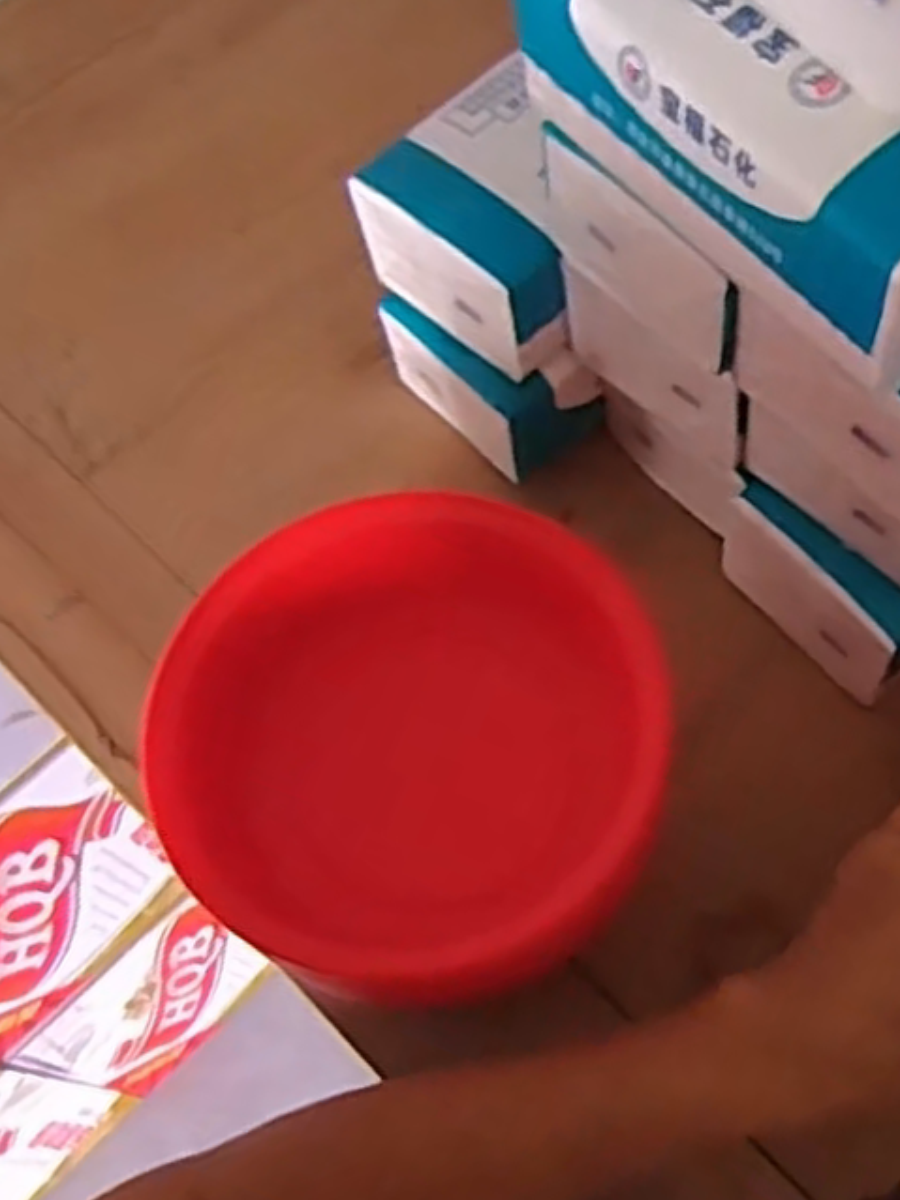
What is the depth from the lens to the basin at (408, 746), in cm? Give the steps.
Edges: (140, 740), (673, 740)
True size across the line of sight ≈ 18.8 cm
Size in the image = 673 − 140 = 533 px
Focal length ≈ 1170 px
Distance from the camera = focal length × true size ÷ size in the image = 1170 × 18.8 ÷ 533 = 41.3 cm
